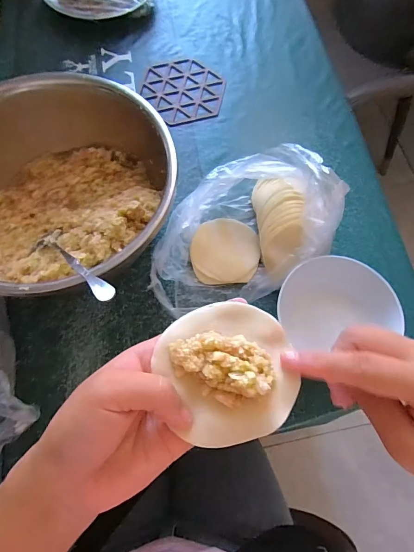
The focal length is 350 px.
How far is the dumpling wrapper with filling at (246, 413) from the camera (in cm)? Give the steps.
Opposite edges: (199, 308), (257, 439)
Real size ≈ 8.2 cm
Apparent size = √((257 - 199)² + (439 - 308)²) = 143 px
Depth = focal length · real size / apparent size = 350 · 8.2 / 143 = 20.1 cm
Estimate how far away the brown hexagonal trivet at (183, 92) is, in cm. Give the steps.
Opposite edges: (140, 92), (224, 92)
Real size ≈ 13.0 cm
Apparent size = 224 - 140 = 84 px
Depth = focal length · real size / apparent size = 350 · 13.0 / 84 = 54.2 cm
